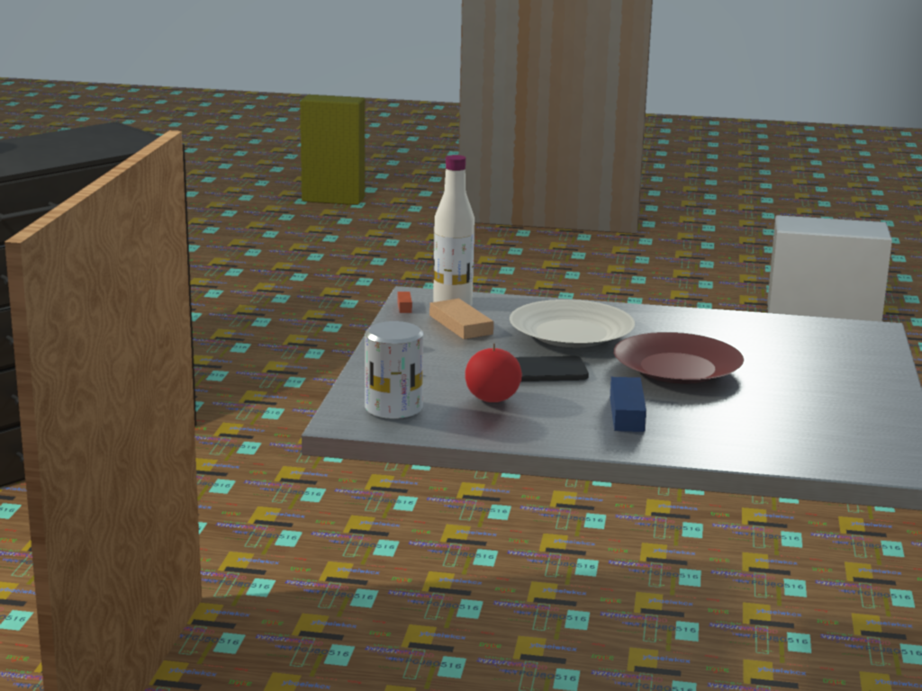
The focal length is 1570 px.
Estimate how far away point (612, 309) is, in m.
2.35
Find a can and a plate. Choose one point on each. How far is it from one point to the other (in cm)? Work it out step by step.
Can: pixel (393, 370), depth ~ 197.4 cm
Plate: pixel (679, 356), depth ~ 222.1 cm
Offset across the image ~ 39.3 cm
Depth offset = 222.1 - 197.4 = 24.7 cm
Straight-line distance = sqrt(offset across the image**2 + depth offset**2) = sqrt(39.3**2 + 24.7**2) = 46.4 cm
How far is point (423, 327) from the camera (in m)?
2.32
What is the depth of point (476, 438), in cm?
195.4
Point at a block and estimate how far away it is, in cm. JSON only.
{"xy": [404, 301], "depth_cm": 237.4}
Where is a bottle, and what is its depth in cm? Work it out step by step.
Location: (454, 237)
Edges: (452, 298), (456, 154)
Apparent size = sqrt((456 - 452)**2 + (298 - 154)**2) = 144 px
Real size ~ 22.0 cm
Distance from the camera = focal length * real size / apparent size = 1570 * 22.0 / 144 = 239.9 cm
